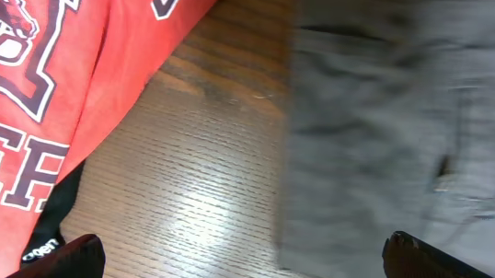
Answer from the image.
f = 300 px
1. If you stood in front of the camera, facing it, which way, right or left, would you turn your head to look straight at the shorts @ (408, 115)?
left
2. If the goal is to get the shorts @ (408, 115) nearer the photo's vertical midline, should I tap its left or right side?
right
